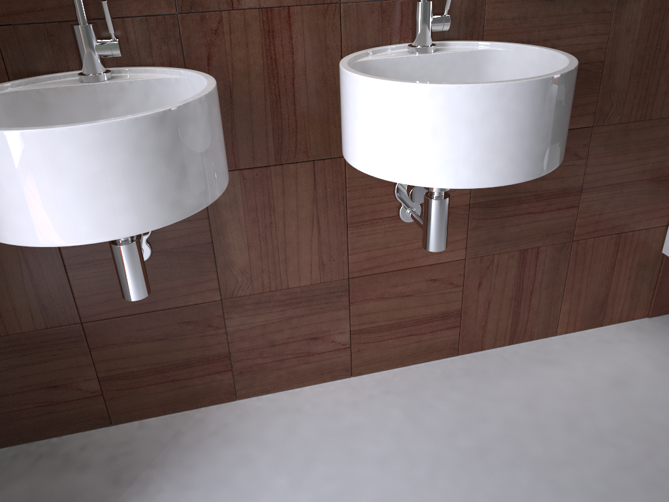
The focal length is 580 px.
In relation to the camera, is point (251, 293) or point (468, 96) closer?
point (468, 96)

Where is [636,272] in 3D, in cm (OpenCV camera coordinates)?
(88, 6, 169)

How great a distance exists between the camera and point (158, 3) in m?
1.07

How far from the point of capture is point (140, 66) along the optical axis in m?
1.09

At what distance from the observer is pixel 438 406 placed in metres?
1.49

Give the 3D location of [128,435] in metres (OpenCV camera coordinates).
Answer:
(-0.51, 0.46, 1.44)

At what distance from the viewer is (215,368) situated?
57.7 inches

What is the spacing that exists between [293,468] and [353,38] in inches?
37.6

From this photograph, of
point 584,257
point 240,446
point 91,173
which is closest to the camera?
point 91,173

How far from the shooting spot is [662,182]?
1559 millimetres

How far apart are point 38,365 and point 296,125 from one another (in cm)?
81

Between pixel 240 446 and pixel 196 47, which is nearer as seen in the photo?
pixel 196 47

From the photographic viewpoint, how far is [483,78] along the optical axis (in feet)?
3.95

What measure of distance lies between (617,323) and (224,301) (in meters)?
1.19

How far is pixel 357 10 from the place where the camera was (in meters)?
1.16

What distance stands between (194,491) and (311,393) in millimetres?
396

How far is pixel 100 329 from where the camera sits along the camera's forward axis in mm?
1337

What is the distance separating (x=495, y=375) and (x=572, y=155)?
61 centimetres

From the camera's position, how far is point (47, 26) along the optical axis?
104 cm

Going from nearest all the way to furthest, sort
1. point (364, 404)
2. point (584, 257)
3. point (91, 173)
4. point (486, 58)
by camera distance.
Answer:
point (91, 173) < point (486, 58) < point (364, 404) < point (584, 257)

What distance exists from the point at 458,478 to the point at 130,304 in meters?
0.84

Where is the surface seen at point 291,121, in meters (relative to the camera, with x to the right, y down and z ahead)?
(-0.09, -0.27, 1.23)

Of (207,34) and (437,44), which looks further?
(437,44)
